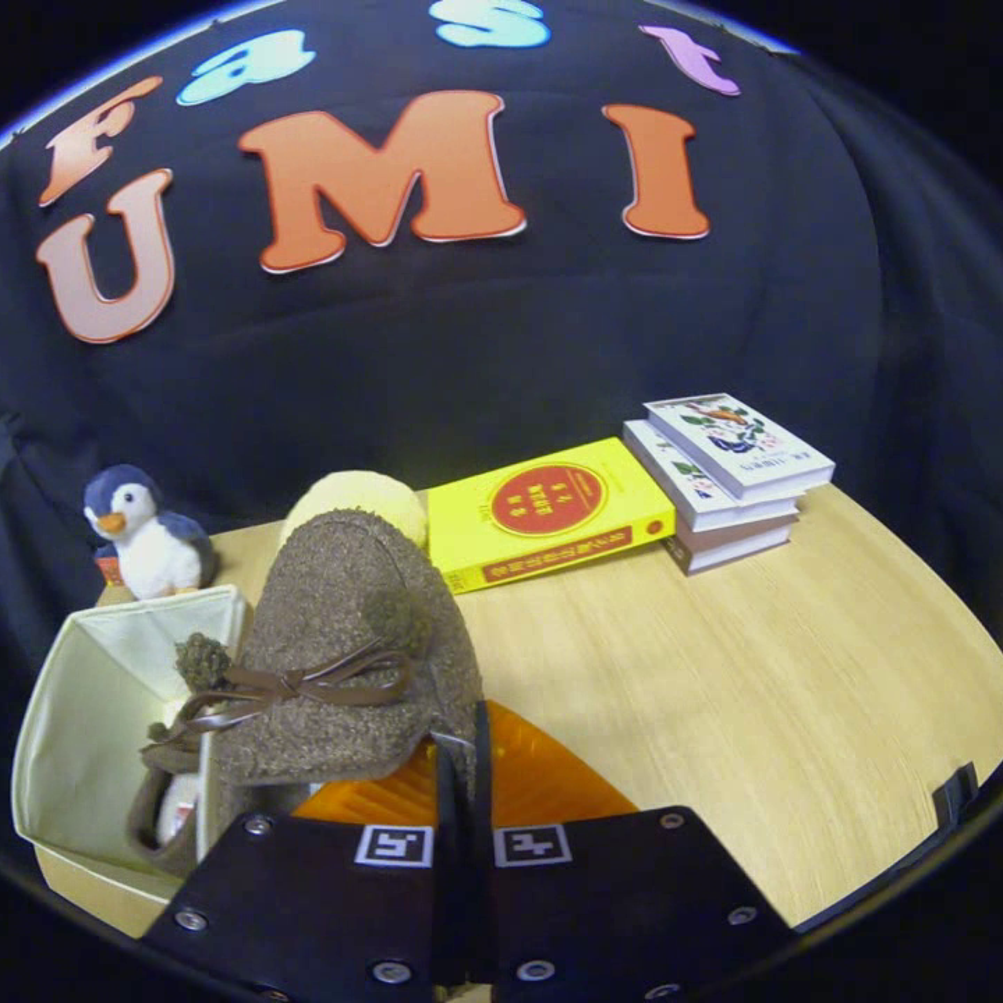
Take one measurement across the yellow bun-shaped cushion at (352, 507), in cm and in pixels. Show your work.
Actual size ≈ 14.1 cm
Edge pixels: (294, 506), (424, 510)
Apparent size = sqrt((424 - 294)^2 + (510 - 506)^2) = 130 px
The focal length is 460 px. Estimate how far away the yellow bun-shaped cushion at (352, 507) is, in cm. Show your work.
Distance from the camera = focal length * actual size / apparent size = 460 * 14.1 / 130 = 49.9 cm
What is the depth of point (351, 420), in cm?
66.5
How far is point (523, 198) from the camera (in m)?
0.467
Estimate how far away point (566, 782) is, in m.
0.088
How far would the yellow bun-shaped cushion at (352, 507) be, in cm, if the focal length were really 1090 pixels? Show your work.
Distance from the camera = focal length * actual size / apparent size = 1090 * 14.1 / 130 = 118.2 cm
